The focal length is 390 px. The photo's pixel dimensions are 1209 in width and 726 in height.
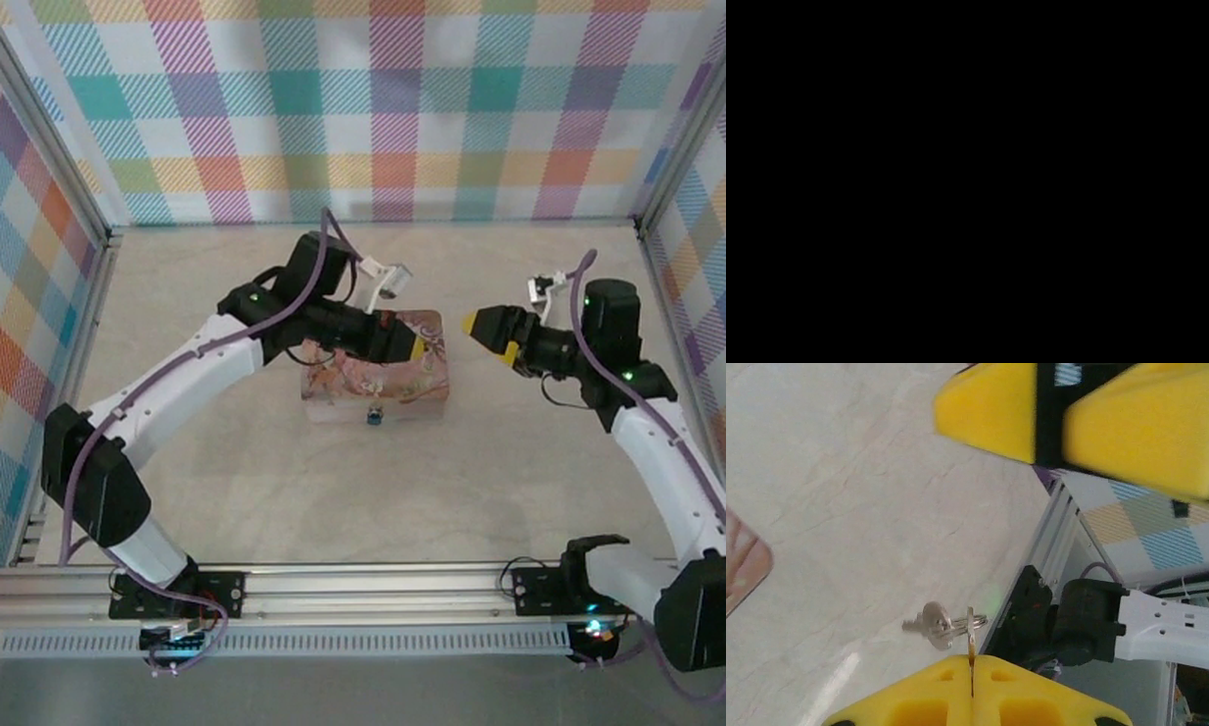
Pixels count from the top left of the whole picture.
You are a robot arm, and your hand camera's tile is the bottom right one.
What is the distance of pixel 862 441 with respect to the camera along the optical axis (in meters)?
0.402

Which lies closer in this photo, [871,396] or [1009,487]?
[871,396]

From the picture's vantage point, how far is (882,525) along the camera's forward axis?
0.402 metres

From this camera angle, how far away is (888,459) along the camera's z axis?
425 millimetres

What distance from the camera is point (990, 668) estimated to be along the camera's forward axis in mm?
82

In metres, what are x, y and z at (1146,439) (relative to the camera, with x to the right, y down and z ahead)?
(0.044, -0.026, 0.094)

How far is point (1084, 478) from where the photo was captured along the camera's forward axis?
0.686 meters

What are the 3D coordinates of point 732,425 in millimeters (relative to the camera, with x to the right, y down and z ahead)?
(-194, -98, 312)

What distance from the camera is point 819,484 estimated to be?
0.359m

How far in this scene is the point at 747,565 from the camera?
8.76 inches

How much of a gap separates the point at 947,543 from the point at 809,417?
0.202m

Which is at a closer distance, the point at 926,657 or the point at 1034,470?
the point at 926,657

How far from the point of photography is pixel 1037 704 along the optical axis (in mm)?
71

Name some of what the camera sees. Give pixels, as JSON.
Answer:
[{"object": "key", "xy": [973, 638]}]

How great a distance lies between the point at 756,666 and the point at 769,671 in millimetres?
11

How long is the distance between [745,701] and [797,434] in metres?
0.227

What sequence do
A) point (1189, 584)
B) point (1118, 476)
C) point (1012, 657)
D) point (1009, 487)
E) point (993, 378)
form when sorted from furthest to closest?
point (1189, 584), point (1009, 487), point (1012, 657), point (993, 378), point (1118, 476)

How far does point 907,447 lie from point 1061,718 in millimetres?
416
